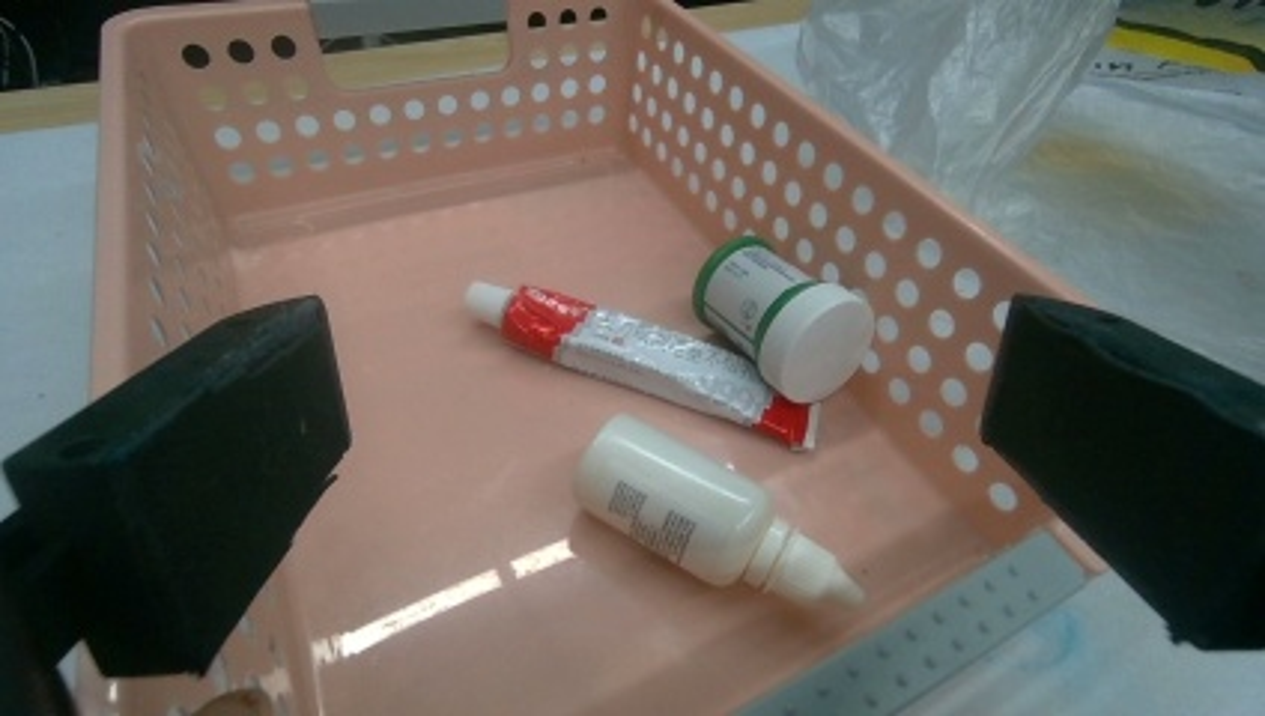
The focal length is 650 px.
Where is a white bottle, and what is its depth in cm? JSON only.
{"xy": [657, 487], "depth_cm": 18.1}
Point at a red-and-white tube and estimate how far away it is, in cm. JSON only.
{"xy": [598, 341], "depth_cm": 23.0}
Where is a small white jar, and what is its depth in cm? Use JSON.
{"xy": [798, 320], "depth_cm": 20.3}
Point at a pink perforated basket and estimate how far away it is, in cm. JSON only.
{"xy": [565, 171], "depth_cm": 32.9}
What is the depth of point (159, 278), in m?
0.165
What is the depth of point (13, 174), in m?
0.291
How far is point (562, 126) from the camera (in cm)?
32.5
